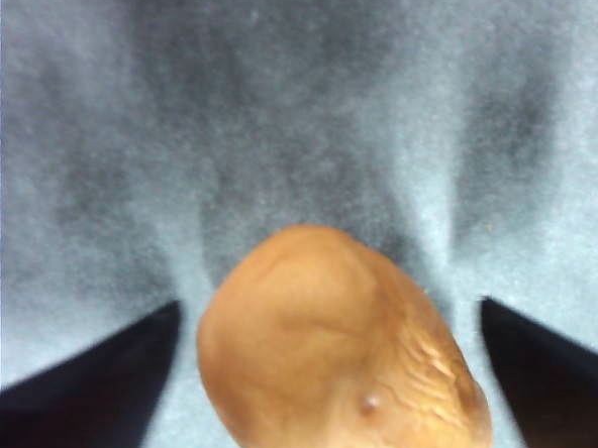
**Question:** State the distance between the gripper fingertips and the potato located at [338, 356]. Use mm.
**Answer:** 39 millimeters

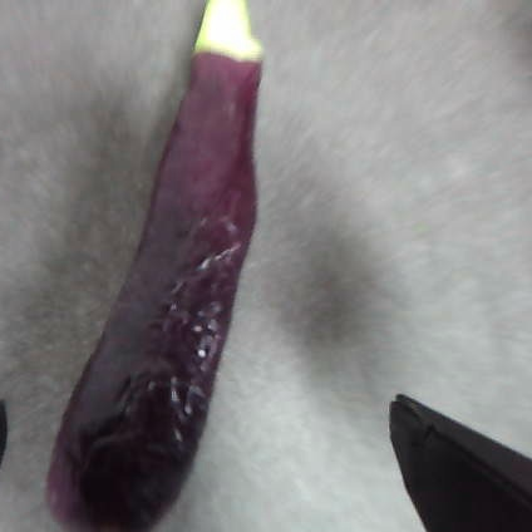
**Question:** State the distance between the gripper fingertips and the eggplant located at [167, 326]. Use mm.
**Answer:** 42 millimeters

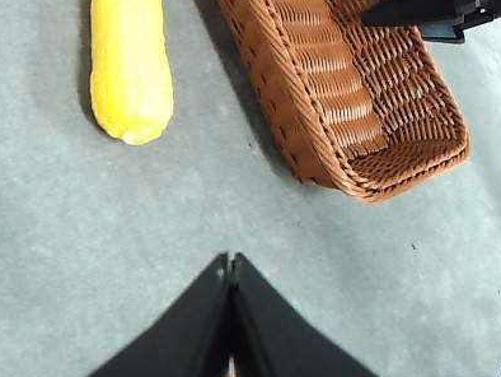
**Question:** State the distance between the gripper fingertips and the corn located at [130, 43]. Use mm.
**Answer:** 221 millimeters

